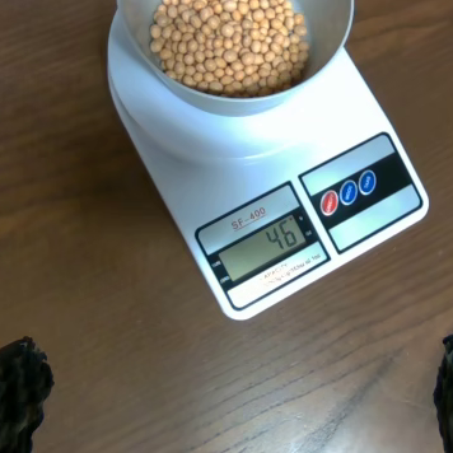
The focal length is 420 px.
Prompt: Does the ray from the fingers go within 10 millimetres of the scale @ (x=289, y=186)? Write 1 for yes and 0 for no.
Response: 0

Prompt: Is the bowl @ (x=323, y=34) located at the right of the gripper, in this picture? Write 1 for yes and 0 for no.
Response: 1

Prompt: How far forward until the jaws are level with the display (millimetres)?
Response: 154 millimetres from the fingertips.

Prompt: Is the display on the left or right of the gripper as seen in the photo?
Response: For the display, it's right.

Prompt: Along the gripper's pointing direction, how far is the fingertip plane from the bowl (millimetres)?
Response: Estimated 188 millimetres.

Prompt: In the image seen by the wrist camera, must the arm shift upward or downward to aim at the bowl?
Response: Shift up, then it points at the bowl.

